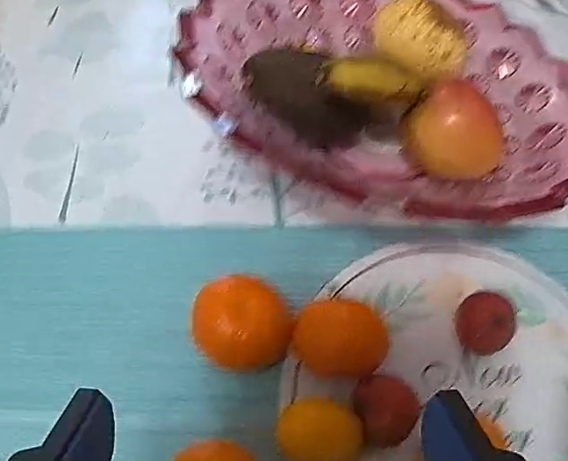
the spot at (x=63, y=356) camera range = 247 mm.
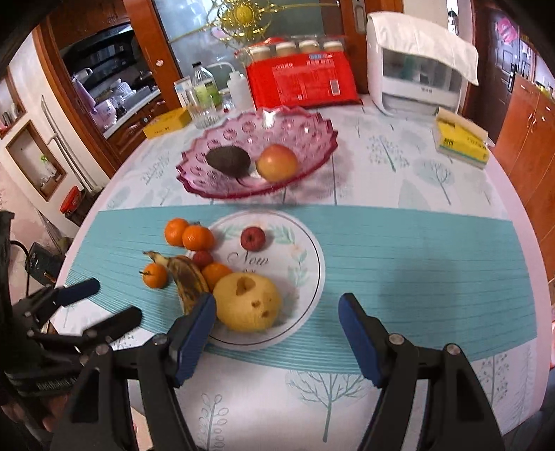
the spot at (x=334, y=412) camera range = 155 mm.
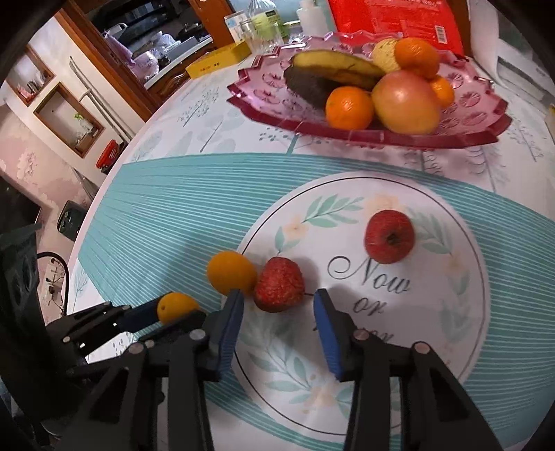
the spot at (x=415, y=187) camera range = 143 mm.
